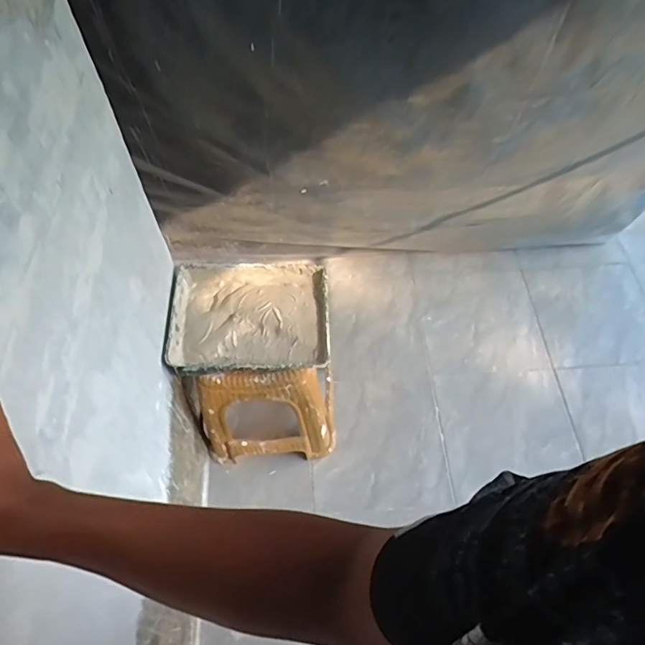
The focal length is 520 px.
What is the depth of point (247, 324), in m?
1.19
